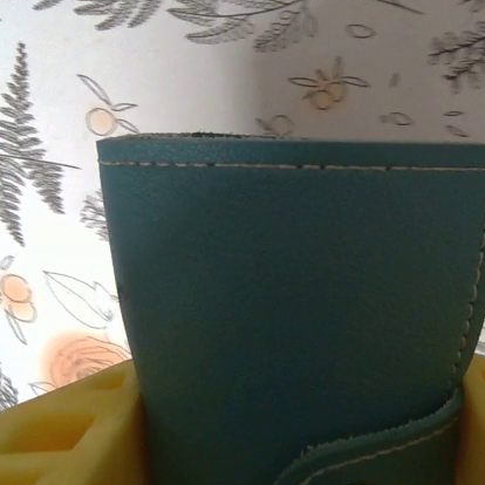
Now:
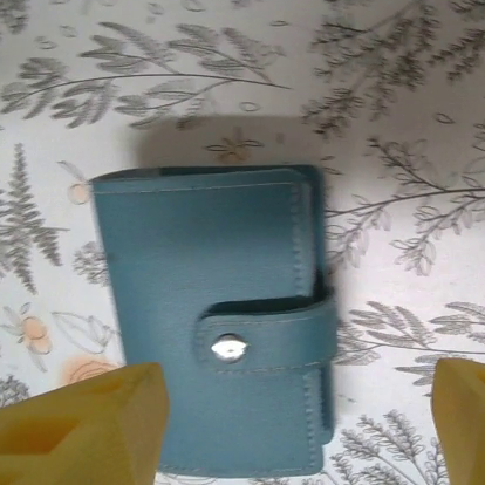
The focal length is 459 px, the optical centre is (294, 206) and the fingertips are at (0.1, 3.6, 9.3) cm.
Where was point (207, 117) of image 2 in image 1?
[299, 39]
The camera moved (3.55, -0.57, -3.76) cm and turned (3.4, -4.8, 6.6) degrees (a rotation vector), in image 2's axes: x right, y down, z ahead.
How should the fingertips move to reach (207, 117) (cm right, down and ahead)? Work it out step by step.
Same point in image 1: (299, 39)
Lens distortion: small
Corrected for the turn = (299, 39) rotated by (-3.4, 4.8, -6.6) degrees = (320, 67)
Disparity in x = 320 - 207 = 113 px
Pixels from centre = 320 - 294 = 26 px
Depth = (focal length * move right - pixels from centre * move ahead) / disparity = (459 * 3.55 - 26 * (-3.76)) / 113 = (1629.45 - (-97.76)) / 113 = 1727.21 / 113 = 15.3 cm
Right of the camera = (x - centre x) * depth / focal length = (207 - 294) * 15.3 / 459 = -2.9 cm
Down from the camera = (y - centre y) * depth / focal length = (117 - 206) * 15.3 / 459 = -3.0 cm
Offset = (right, down, depth) - fingertips = (-2.9, -3.0, 15.3) - (0.1, 3.6, 9.3) = (-3.0, -6.6, 6.0) cm
Is that point where the fingertips would close? no
